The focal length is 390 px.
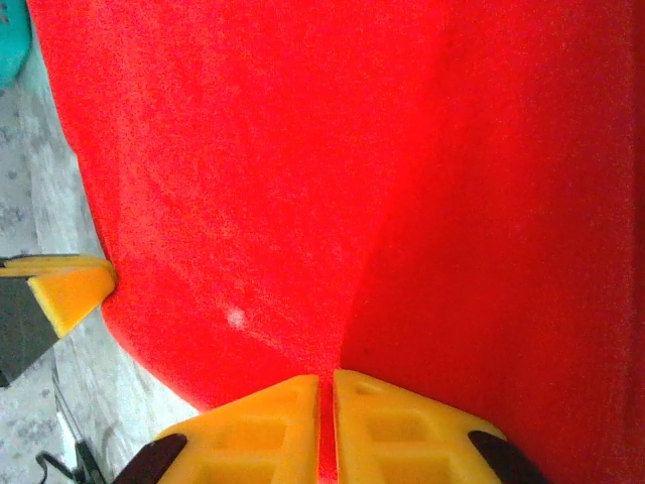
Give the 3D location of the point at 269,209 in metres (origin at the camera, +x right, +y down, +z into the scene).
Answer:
(-0.013, -0.008, 0.097)

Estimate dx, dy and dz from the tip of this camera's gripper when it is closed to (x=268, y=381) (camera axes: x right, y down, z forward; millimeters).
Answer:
(-17, 4, 18)

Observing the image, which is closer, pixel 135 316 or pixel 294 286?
pixel 294 286

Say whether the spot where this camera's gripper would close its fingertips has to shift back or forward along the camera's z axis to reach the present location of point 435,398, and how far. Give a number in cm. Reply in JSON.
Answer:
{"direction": "back", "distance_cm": 1.9}

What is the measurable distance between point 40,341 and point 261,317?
0.166 meters

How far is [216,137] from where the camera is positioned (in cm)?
10.9

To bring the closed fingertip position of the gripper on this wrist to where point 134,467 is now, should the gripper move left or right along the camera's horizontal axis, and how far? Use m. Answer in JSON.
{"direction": "left", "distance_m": 0.029}

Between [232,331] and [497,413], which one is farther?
[232,331]

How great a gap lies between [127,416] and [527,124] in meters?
0.326

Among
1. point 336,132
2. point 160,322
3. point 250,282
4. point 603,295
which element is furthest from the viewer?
point 160,322

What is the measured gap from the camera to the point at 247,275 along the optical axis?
109mm

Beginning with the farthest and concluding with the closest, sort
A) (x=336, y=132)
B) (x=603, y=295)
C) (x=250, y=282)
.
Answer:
(x=250, y=282) > (x=336, y=132) > (x=603, y=295)

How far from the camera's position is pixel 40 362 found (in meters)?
0.617

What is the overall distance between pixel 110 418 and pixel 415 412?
355 millimetres

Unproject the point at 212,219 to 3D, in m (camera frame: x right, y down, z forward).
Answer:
(-0.033, -0.007, 0.116)

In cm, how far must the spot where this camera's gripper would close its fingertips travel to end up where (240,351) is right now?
3.7

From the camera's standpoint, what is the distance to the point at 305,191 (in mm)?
89

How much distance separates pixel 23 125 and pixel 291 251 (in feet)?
1.823

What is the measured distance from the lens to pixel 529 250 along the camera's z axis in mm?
61

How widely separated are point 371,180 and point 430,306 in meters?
0.026

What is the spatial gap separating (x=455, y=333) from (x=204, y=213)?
0.081 metres

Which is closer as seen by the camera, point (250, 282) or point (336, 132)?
point (336, 132)

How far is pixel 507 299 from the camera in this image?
6.4 cm

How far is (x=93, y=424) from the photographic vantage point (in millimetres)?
406

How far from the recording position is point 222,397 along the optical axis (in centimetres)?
13.0

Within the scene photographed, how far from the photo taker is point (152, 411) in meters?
0.239

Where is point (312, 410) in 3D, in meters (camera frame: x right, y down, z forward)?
(-0.002, 0.031, 0.072)
